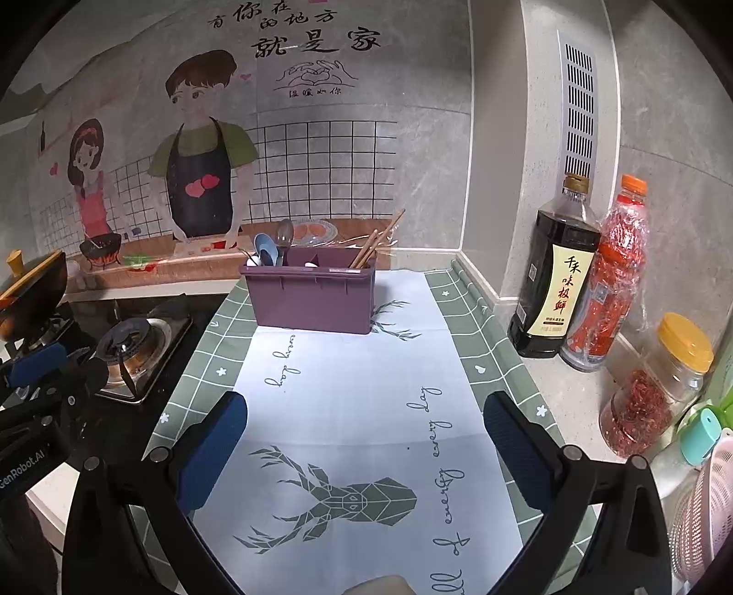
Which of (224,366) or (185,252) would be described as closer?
(224,366)

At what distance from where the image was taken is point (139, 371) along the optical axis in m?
0.31

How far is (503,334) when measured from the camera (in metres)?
0.37

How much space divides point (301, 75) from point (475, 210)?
1.357ft

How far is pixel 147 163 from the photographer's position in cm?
41.5

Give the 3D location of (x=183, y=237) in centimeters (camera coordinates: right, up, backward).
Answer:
(-40.7, 16.5, -52.3)

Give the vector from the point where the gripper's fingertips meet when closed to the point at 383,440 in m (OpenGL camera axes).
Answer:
(0.017, -0.097, -0.139)

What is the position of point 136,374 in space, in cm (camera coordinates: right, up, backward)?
(-33.8, -9.4, -30.6)

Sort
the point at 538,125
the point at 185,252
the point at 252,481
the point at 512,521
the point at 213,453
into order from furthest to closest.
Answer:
the point at 185,252 > the point at 538,125 > the point at 252,481 > the point at 512,521 > the point at 213,453

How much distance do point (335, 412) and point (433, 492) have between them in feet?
0.45

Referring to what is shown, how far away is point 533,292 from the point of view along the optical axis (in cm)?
32.9

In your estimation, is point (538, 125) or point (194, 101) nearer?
point (538, 125)

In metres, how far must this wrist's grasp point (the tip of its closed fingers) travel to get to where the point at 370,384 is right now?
0.21

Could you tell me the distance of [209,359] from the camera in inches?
13.78

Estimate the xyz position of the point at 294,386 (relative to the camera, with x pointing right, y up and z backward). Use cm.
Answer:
(-8.7, -9.2, -33.0)

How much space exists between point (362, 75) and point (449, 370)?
51.1 centimetres

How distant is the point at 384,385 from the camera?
1.095ft

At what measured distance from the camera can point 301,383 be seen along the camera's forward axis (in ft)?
1.09

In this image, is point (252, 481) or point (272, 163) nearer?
point (252, 481)

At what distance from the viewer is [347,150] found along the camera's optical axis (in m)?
0.45

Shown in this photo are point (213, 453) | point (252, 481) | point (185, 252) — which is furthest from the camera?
point (185, 252)

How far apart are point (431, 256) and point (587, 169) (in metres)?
0.36

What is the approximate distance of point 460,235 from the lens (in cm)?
55.0

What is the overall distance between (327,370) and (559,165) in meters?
0.43

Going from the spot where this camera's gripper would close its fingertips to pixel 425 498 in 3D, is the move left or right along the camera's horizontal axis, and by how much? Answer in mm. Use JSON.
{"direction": "right", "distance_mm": 54}

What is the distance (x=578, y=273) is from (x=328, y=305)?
0.34 metres

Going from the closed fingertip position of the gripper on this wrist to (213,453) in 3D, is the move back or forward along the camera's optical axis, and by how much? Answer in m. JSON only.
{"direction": "back", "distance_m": 0.055}
